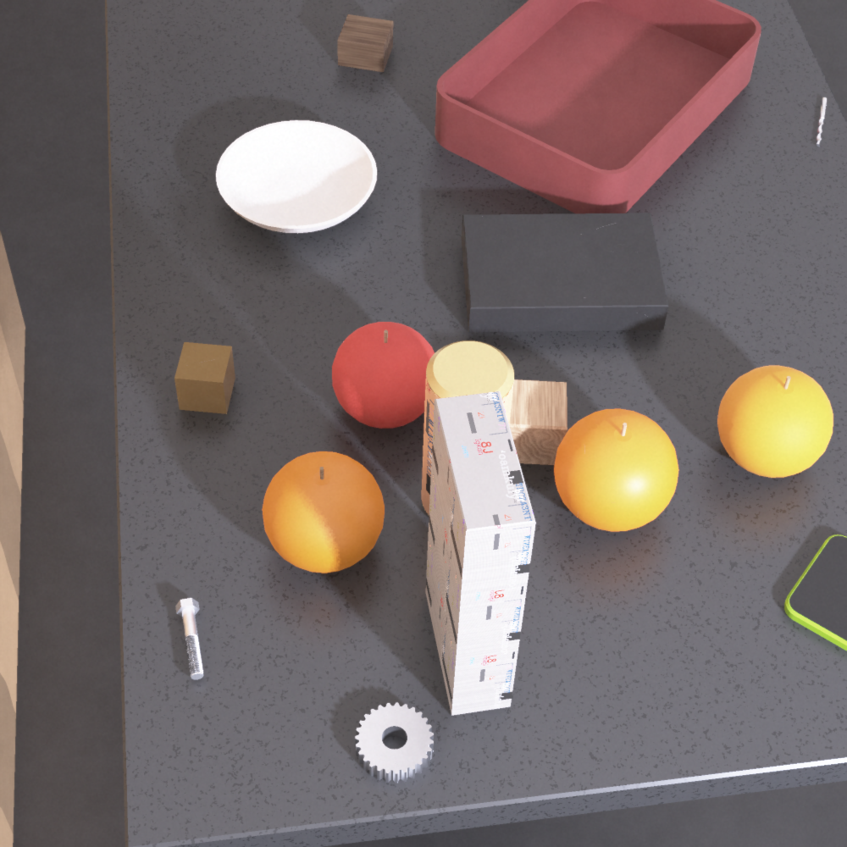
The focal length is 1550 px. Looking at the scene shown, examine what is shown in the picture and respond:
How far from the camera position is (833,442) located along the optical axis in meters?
1.070

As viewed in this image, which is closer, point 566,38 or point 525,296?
point 525,296

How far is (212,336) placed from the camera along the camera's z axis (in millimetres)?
1119

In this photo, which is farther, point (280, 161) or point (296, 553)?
point (280, 161)

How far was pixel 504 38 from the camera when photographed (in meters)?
1.287

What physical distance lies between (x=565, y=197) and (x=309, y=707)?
18.78 inches

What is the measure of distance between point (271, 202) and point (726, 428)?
406 millimetres

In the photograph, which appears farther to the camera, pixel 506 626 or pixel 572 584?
pixel 572 584

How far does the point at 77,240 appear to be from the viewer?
251.8cm

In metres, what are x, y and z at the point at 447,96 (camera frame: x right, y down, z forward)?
(0.019, -0.258, 1.219)

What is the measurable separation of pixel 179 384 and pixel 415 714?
0.953ft

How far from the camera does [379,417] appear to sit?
1033 mm

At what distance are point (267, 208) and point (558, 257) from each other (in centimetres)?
23.2

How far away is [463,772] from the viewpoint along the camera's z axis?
2.974 feet

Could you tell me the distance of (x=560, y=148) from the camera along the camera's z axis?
4.110 feet

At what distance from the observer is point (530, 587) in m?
0.989

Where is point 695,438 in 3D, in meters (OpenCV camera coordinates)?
(0.188, 0.010, 1.070)
